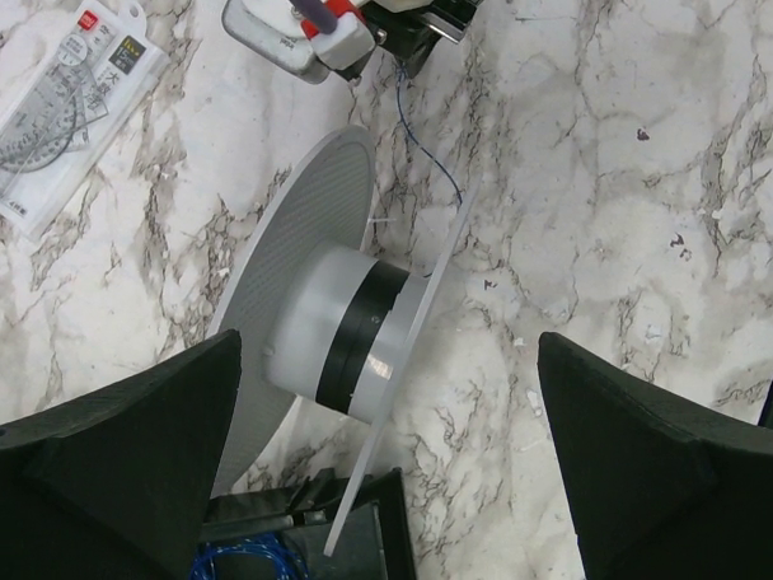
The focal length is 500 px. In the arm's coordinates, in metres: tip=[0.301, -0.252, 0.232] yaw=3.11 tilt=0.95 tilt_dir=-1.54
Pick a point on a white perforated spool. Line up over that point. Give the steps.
White perforated spool: pixel (323, 201)
Going straight down, the gripper lands at: (409, 334)
Offset right in the picture: about -0.039 m
Offset up in the picture: about 0.060 m
Picture right, in the arm's axes = (cos(yaw), sin(yaw)) = (cos(3.11), sin(3.11)) = (-1.000, 0.032)
Picture up, in the arm's axes = (-sin(yaw), cos(yaw)) = (-0.032, -1.000)
Move = offset right * picture right + offset up * picture up = -0.039 * (-1.000, 0.032) + 0.060 * (-0.032, -1.000) = (0.037, -0.061) m
Goal = tip + move = (0.301, -0.252) + (0.037, -0.061) = (0.338, -0.313) m
Length of the move = sqrt(0.037^2 + (-0.061)^2) = 0.071 m
Lined up already (within 0.02 m)? 0.071 >= 0.02, so no
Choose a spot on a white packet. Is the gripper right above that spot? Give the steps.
White packet: pixel (60, 125)
Going straight down, the gripper lands at: (409, 334)
Offset right in the picture: about -0.281 m
Offset up in the picture: about 0.153 m
Picture right, in the arm's axes = (cos(yaw), sin(yaw)) = (cos(3.11), sin(3.11)) = (-1.000, 0.032)
Picture up, in the arm's axes = (-sin(yaw), cos(yaw)) = (-0.032, -1.000)
Move = offset right * picture right + offset up * picture up = -0.281 * (-1.000, 0.032) + 0.153 * (-0.032, -1.000) = (0.276, -0.162) m
Goal = tip + move = (0.301, -0.252) + (0.276, -0.162) = (0.577, -0.414) m
Length of the move = sqrt(0.276^2 + (-0.162)^2) = 0.320 m
Lined up (within 0.02 m)? 0.320 >= 0.02, so no
